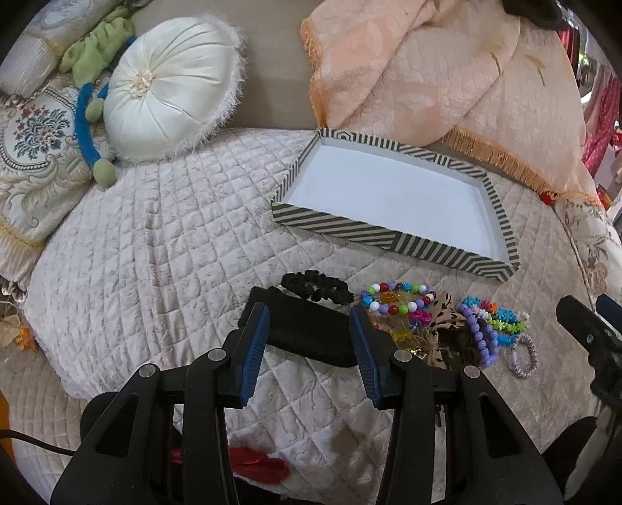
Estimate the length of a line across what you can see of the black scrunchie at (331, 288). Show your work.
Actual size ≈ 6.7 cm
Edges: (281, 279), (351, 292)
Apparent size = √((351 - 281)² + (292 - 279)²) = 71 px
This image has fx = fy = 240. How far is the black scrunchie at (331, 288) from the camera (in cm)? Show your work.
Depth = focal length × actual size / apparent size = 240 × 6.7 / 71 = 22.6 cm
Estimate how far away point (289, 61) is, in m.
0.403
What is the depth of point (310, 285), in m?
0.232
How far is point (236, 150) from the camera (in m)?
0.425
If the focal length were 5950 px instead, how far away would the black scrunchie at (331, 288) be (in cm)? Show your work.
Depth = focal length × actual size / apparent size = 5950 × 6.7 / 71 = 561.5 cm
